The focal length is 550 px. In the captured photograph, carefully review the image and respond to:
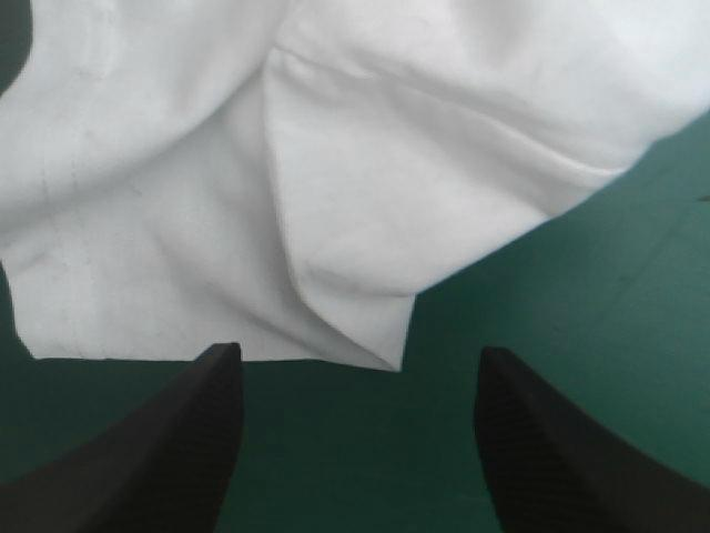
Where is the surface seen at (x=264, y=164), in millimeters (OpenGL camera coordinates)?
(-22, 19, -137)

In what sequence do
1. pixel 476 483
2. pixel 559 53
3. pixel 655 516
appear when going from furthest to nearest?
1. pixel 476 483
2. pixel 559 53
3. pixel 655 516

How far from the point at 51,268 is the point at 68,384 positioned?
3.8cm

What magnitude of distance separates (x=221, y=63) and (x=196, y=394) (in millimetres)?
78

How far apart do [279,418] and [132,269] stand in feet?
0.20

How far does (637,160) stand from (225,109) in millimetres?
98

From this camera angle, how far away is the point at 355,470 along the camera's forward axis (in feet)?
0.53

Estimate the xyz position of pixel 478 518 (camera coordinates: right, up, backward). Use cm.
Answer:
(3.6, -8.0, -16.0)

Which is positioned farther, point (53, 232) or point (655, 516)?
point (53, 232)

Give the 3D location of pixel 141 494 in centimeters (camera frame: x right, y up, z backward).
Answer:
(-2.6, -3.2, -6.9)

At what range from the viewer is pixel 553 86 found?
0.12 metres

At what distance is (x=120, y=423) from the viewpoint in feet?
0.28

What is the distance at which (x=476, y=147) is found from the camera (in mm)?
129

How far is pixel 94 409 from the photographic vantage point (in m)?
0.17

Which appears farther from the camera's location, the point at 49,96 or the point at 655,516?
the point at 49,96

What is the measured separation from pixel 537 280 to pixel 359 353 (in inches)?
2.01

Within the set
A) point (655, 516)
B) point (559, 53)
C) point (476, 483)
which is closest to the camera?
point (655, 516)

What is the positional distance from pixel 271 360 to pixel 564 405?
0.281 ft

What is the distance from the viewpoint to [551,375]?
0.15m

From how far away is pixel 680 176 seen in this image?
130mm

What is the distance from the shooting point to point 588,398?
0.476ft

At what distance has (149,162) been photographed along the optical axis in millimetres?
141
